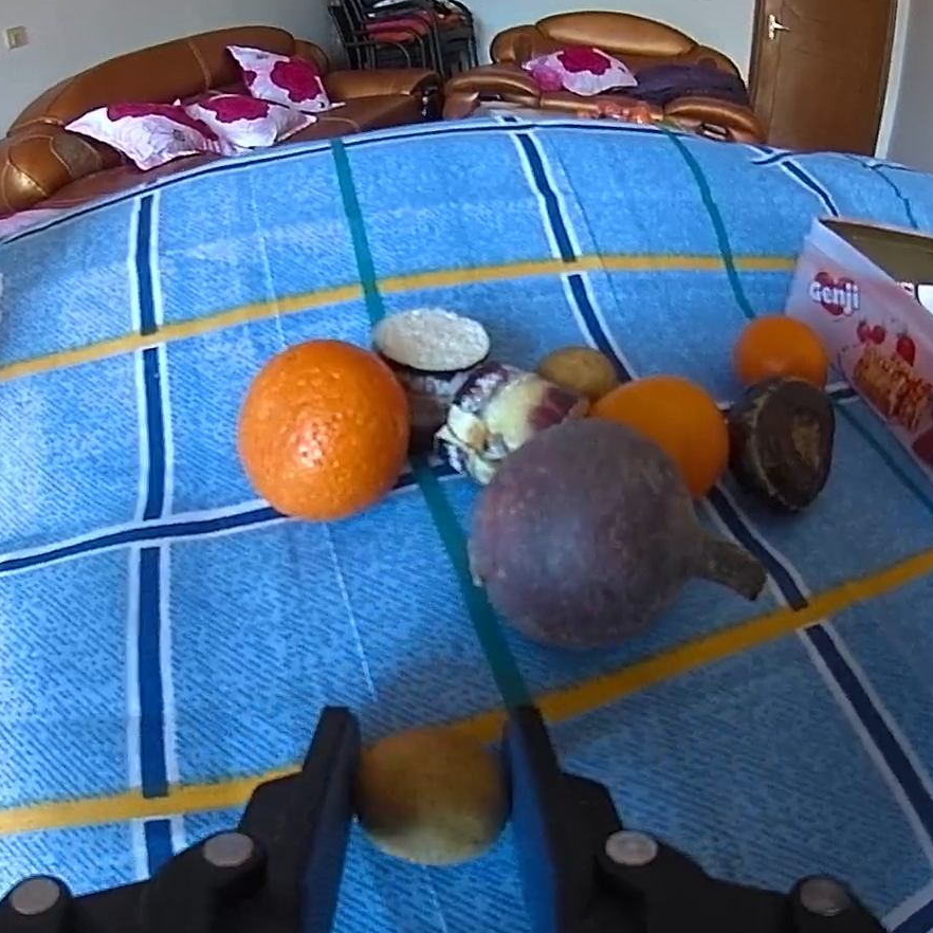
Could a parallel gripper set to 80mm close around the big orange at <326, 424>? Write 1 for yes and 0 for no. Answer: 1
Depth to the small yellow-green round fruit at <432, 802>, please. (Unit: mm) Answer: approx. 101mm
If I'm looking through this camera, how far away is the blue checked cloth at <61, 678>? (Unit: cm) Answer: approx. 13.6cm
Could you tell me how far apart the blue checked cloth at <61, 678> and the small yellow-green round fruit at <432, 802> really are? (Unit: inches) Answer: approx. 3.8in
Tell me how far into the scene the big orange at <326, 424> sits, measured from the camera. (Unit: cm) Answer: approx. 14.5cm
